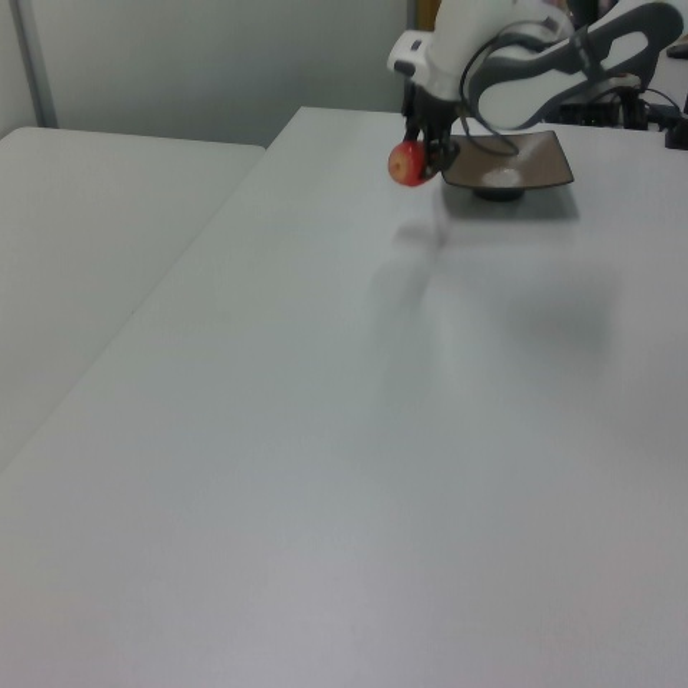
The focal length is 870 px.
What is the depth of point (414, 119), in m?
1.328
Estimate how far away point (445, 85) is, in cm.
119.2
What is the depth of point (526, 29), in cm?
108.5
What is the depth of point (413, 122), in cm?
133.5
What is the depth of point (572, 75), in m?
1.014
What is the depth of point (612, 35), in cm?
96.5
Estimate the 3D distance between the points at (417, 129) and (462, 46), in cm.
25.3
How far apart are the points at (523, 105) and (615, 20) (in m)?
0.138
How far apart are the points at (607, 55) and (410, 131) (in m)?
0.420
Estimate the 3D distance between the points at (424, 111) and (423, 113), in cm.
0.6
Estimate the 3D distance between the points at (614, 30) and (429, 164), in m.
0.396
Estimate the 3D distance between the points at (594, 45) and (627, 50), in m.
0.036
